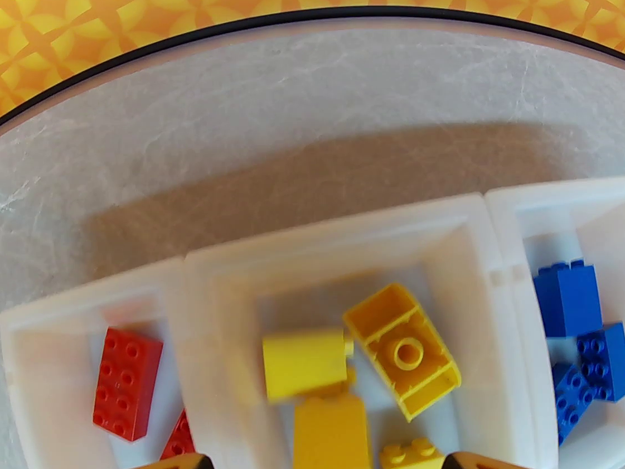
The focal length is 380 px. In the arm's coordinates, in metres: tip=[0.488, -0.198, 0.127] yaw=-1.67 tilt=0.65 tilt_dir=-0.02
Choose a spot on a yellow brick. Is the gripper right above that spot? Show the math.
Yellow brick: at (308, 361)
Going straight down, the gripper lands at: (307, 410)
Offset right in the picture ≈ 0.001 m
Offset up in the picture ≈ 0.023 m
Picture right, in the arm's axes = (cos(yaw), sin(yaw)) = (cos(-1.67), sin(-1.67)) = (-0.099, -0.995)
Picture up, in the arm's axes = (-sin(yaw), cos(yaw)) = (0.995, -0.099)
Move = offset right × picture right + offset up × picture up = 0.001 × (-0.099, -0.995) + 0.023 × (0.995, -0.099) = (0.023, -0.003) m
New position = tip + move = (0.488, -0.198) + (0.023, -0.003) = (0.511, -0.201) m
Length of the move = √(0.023² + (-0.003)²) = 0.023 m
Lined up (within 0.02 m)? 0.023 ≥ 0.02, so no
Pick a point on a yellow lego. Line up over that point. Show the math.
Yellow lego: at (389, 325)
Going straight down, the gripper lands at: (307, 410)
Offset right in the picture ≈ 0.037 m
Offset up in the picture ≈ 0.039 m
Picture right, in the arm's axes = (cos(yaw), sin(yaw)) = (cos(-1.67), sin(-1.67)) = (-0.099, -0.995)
Picture up, in the arm's axes = (-sin(yaw), cos(yaw)) = (0.995, -0.099)
Move = offset right × picture right + offset up × picture up = 0.037 × (-0.099, -0.995) + 0.039 × (0.995, -0.099) = (0.035, -0.041) m
New position = tip + move = (0.488, -0.198) + (0.035, -0.041) = (0.523, -0.239) m
Length of the move = √(0.035² + (-0.041)²) = 0.054 m
Lined up to begin with (within 0.02 m)? 0.054 ≥ 0.02, so no
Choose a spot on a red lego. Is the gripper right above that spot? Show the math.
Red lego: at (130, 357)
Going straight down, the gripper lands at: (307, 410)
Offset right in the picture ≈ -0.101 m
Offset up in the picture ≈ 0.021 m
Picture right, in the arm's axes = (cos(yaw), sin(yaw)) = (cos(-1.67), sin(-1.67)) = (-0.099, -0.995)
Picture up, in the arm's axes = (-sin(yaw), cos(yaw)) = (0.995, -0.099)
Move = offset right × picture right + offset up × picture up = -0.101 × (-0.099, -0.995) + 0.021 × (0.995, -0.099) = (0.031, 0.098) m
New position = tip + move = (0.488, -0.198) + (0.031, 0.098) = (0.519, -0.100) m
Length of the move = √(0.031² + 0.098²) = 0.103 m
Lined up (within 0.02 m)? 0.103 ≥ 0.02, so no
